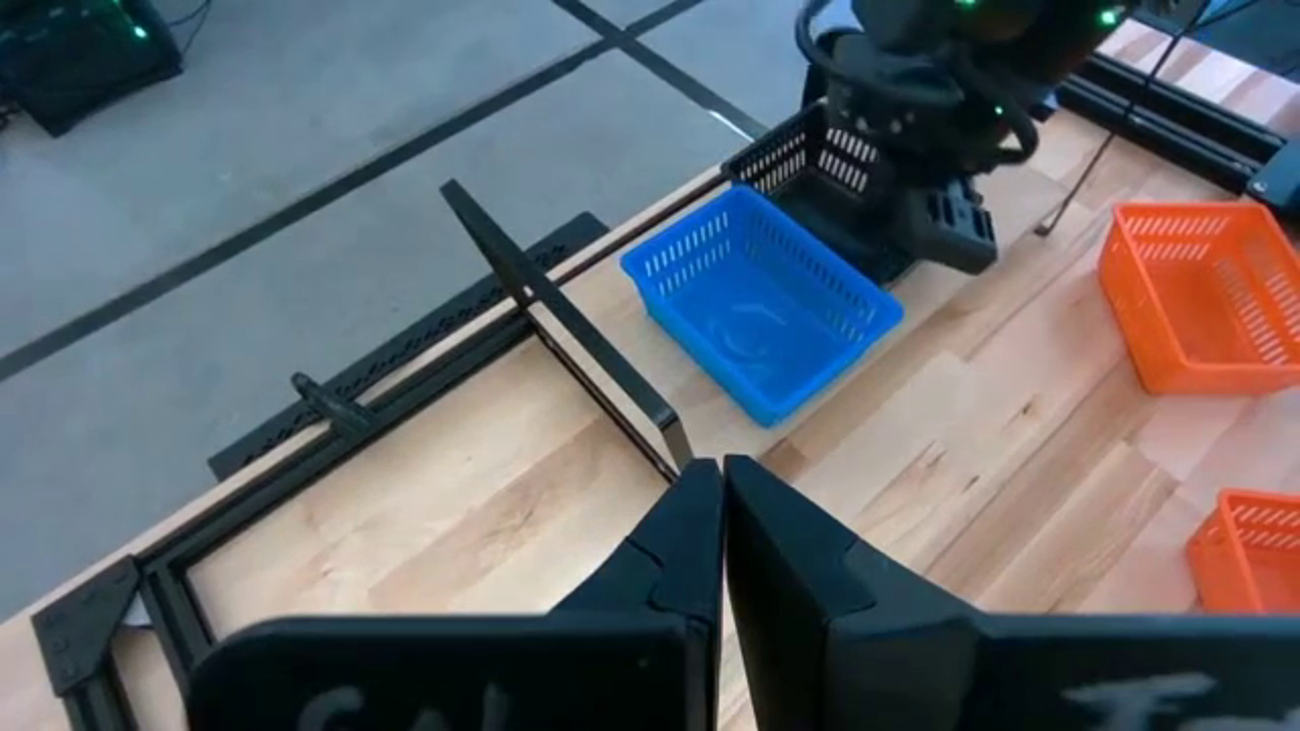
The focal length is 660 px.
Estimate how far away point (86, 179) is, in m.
1.999
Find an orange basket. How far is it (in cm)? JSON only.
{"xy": [1199, 267], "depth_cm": 53.9}
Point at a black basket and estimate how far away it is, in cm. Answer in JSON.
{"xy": [805, 163], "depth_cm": 60.5}
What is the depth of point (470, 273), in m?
1.714
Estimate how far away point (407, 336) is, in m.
0.932
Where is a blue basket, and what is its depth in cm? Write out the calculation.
Location: (774, 313)
Edge pixels: (694, 356), (812, 238)
Apparent span = √((812 - 694)² + (356 - 238)²) = 167 px
Physical span ≈ 11.6 cm
Distance = focal length · physical span / apparent span = 660 · 11.6 / 167 = 45.8 cm
